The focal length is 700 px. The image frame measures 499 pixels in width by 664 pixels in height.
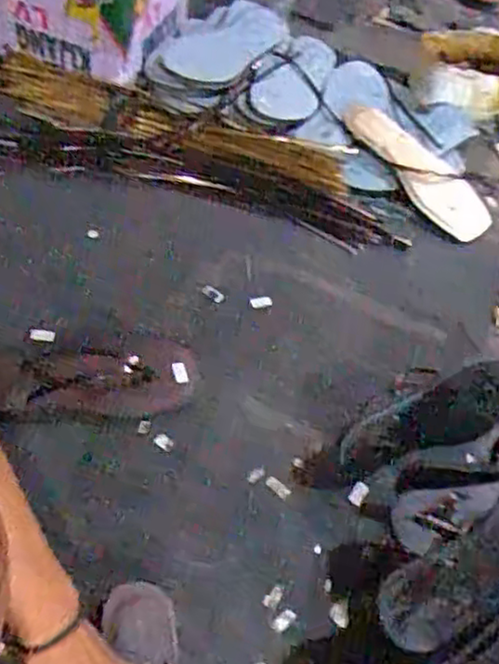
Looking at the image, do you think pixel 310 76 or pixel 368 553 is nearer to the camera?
pixel 368 553

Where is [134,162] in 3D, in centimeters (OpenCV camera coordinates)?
(-15.3, -22.4, 93.4)

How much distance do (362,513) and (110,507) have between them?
244mm

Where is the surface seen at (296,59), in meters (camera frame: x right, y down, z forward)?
(0.070, -0.402, 1.042)

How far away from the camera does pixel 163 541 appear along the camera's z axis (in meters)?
0.65

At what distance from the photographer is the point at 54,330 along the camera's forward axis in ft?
2.46

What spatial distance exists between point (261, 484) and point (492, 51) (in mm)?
833

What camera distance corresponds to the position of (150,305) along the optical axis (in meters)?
0.80

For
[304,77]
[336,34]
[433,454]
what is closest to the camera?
[433,454]

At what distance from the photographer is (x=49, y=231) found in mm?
811

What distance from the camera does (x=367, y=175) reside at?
0.98 m

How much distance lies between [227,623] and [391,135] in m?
0.70

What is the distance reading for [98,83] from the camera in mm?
981

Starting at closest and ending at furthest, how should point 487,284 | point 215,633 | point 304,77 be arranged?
point 215,633 < point 487,284 < point 304,77

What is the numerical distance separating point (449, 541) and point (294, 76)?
2.310 ft

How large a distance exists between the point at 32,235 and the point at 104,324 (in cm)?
13.7

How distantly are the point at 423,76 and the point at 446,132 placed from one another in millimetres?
98

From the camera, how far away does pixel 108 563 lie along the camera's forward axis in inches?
24.62

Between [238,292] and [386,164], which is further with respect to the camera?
[386,164]

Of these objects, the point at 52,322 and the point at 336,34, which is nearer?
the point at 52,322

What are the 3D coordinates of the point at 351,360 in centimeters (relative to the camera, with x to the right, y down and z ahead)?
(11.8, 3.3, 80.4)

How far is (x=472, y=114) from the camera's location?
1102 millimetres

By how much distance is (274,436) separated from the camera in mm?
724
